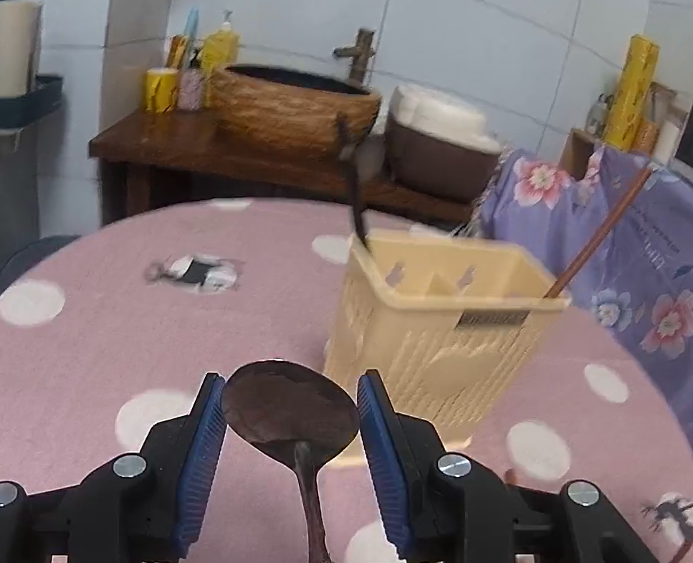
Looking through the camera, the surface at (211, 413) is about 9.9cm away.
The range from the camera to the pink dotted tablecloth located at (92, 364) is 31.2cm.
The dark spoon located at (296, 436) has a depth from the camera of 11.6cm.
The camera's distance to the cream utensil holder located at (443, 328) comes out to 24.0cm.
When the surface at (244, 227) and the dark-handled utensil located at (353, 192) are compared by distance to the camera, the closer is the dark-handled utensil located at (353, 192).
From where the picture was taken, the surface at (452, 105) is about 77.1cm away.
The distance from the pink dotted tablecloth located at (92, 364) to the cream utensil holder located at (443, 328) is 27.4cm.
Looking through the camera, the surface at (575, 475) is about 33.9cm away.
